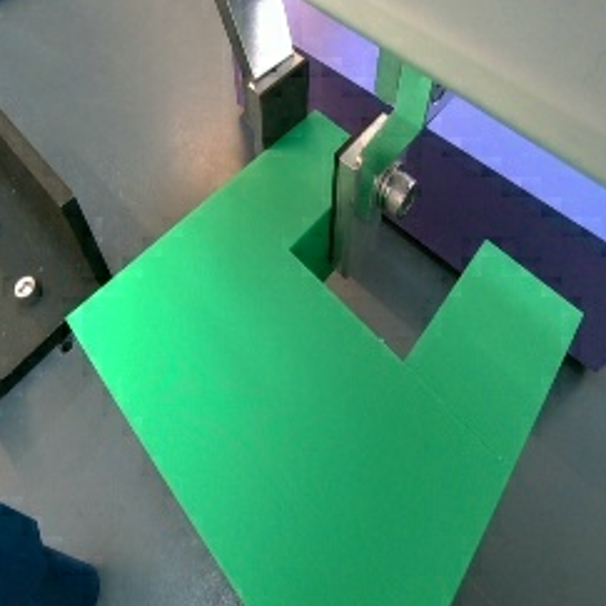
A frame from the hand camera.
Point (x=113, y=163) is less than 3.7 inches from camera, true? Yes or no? no
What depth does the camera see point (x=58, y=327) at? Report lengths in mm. 178 millimetres
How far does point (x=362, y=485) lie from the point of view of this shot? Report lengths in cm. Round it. 9 centimetres
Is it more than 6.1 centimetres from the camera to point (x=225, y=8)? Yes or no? yes
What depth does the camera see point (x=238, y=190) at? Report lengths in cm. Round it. 14 centimetres
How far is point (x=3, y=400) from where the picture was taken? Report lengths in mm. 169 millimetres
